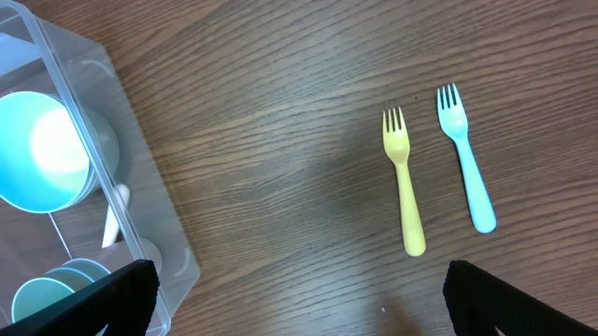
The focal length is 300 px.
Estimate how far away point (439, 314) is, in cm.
34.0
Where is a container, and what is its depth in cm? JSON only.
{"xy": [54, 63], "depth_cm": 24.4}
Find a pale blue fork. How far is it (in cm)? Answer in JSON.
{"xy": [451, 111], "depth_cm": 29.8}
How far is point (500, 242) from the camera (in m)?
0.320
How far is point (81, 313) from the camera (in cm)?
6.5
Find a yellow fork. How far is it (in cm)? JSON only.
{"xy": [397, 147], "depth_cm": 30.9}
